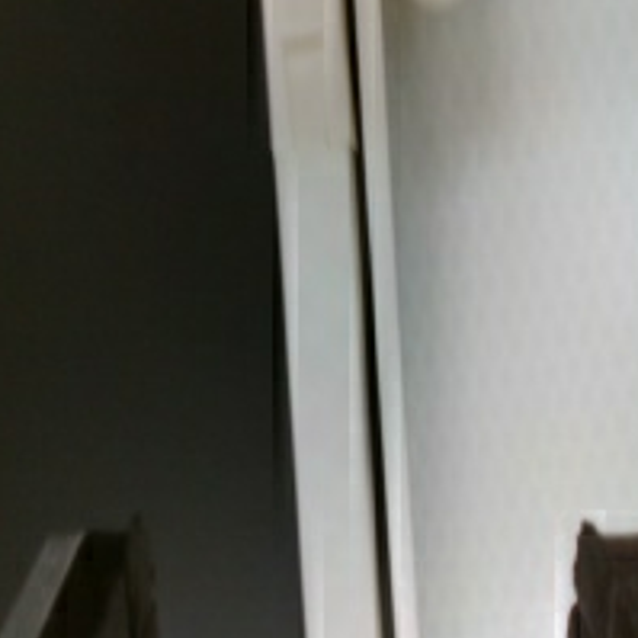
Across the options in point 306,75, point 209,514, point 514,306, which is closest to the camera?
point 306,75

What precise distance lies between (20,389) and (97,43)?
0.074 m

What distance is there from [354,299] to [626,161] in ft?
0.276

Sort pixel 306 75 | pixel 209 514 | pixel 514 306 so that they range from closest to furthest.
pixel 306 75, pixel 514 306, pixel 209 514

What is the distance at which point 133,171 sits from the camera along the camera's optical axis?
0.169 m

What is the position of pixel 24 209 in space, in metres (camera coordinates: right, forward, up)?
(-0.101, 0.176, 0.021)

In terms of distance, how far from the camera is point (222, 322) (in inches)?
6.64

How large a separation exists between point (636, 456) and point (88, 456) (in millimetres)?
178

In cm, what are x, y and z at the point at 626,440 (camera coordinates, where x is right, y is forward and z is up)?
(9.3, 15.3, -2.1)

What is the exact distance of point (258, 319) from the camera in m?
0.166

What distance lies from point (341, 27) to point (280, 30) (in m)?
0.016

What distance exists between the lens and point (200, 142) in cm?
16.5

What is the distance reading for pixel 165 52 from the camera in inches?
6.46

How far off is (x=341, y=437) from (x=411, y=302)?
37mm

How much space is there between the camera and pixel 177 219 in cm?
16.8

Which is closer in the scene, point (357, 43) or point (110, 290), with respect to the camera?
point (357, 43)

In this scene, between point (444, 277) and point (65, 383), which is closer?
point (444, 277)

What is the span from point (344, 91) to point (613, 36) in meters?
0.080

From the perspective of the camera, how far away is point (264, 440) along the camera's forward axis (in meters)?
0.170

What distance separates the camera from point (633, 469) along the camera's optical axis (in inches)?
6.03

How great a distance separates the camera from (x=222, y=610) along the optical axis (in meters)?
0.177

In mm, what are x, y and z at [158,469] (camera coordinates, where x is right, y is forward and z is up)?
(-55, 177, -29)
